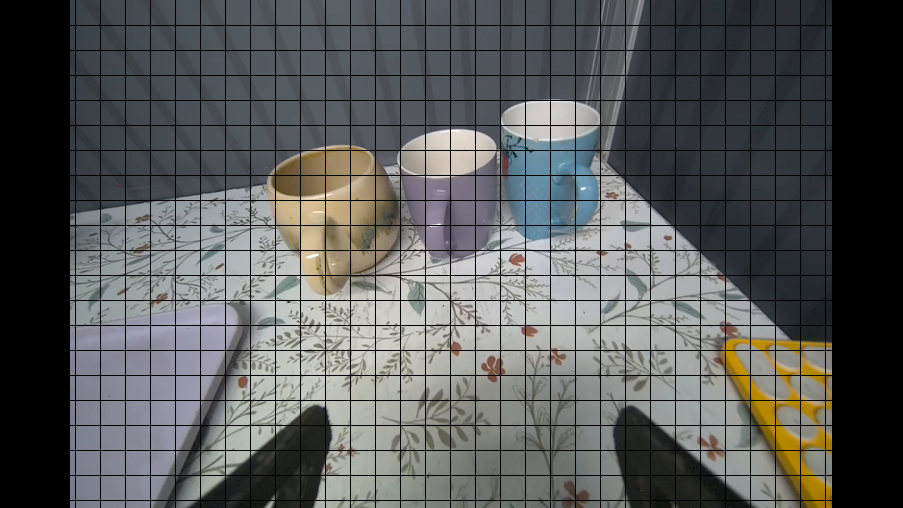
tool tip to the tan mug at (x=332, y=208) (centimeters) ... 17.8
